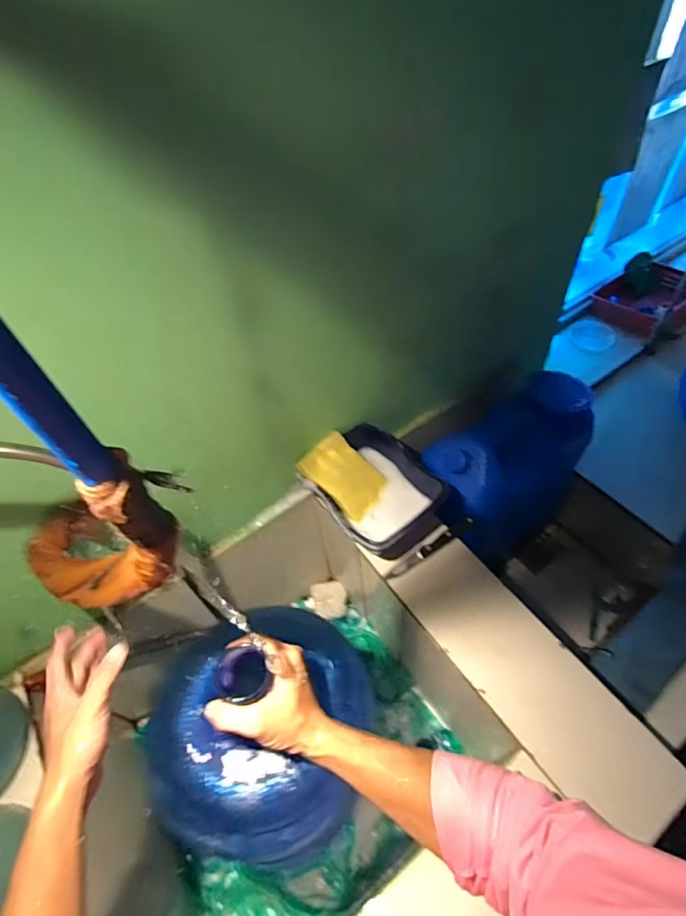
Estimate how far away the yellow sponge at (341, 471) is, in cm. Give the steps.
Endpoints: (312, 447), (374, 506)
Physical size: about 13.4 cm
Apparent size = sqrt((374 - 312)^2 + (506 - 447)^2) = 86 px
Focal length: about 470 px
Depth = focal length * physical size / apparent size = 470 * 13.4 / 86 = 73.2 cm
